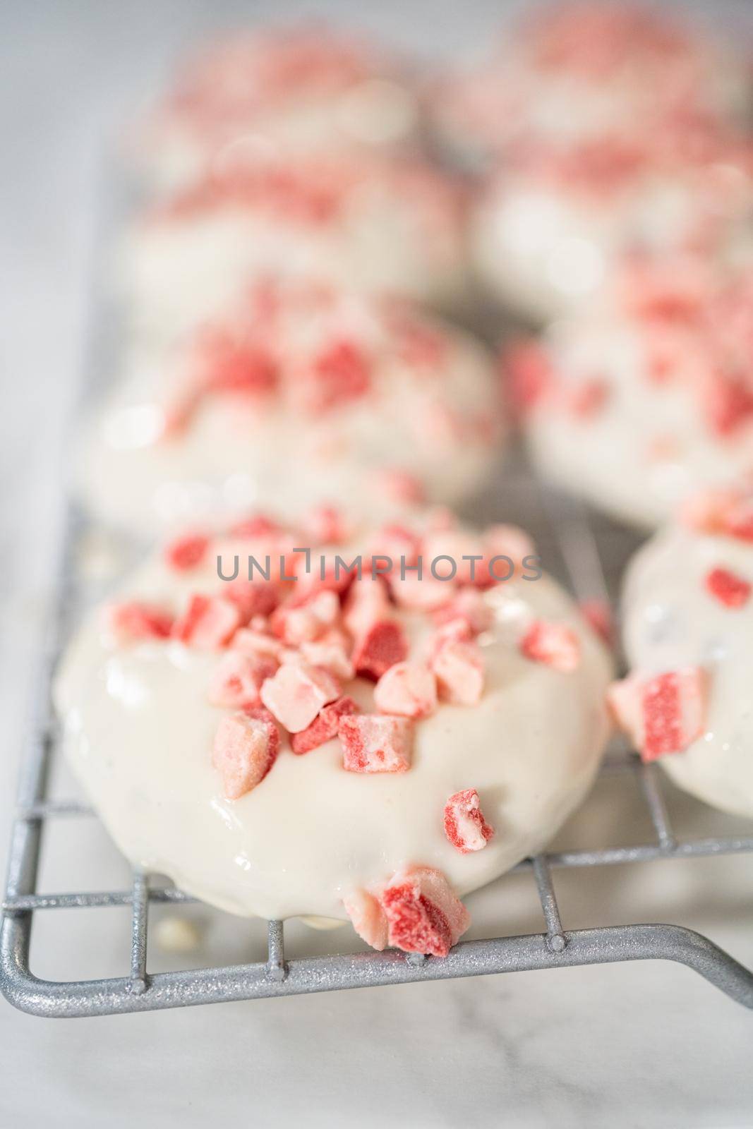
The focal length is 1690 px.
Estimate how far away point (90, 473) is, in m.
0.263
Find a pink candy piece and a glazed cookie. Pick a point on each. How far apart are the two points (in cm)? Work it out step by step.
Pink candy piece: at (660, 710), depth ≈ 20.7 cm
Glazed cookie: at (335, 717), depth ≈ 19.6 cm
Offset in the image plane ≈ 3.9 cm
Depth offset = 20.7 − 19.6 = 1.1 cm
Total distance = √(offset in the image plane² + depth offset²) = √(3.9² + 1.1²) = 4.1 cm
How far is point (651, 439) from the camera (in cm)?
25.7
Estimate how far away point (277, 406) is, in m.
0.259
